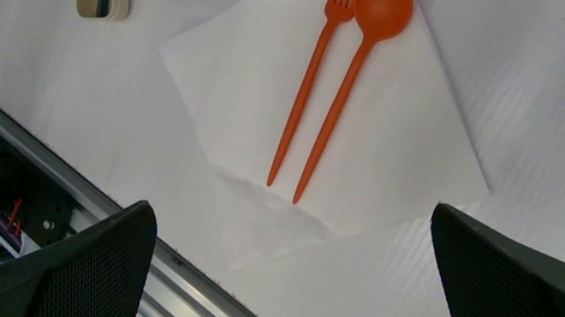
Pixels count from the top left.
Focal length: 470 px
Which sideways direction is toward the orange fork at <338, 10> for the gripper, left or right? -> right
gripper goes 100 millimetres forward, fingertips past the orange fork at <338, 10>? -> Nope
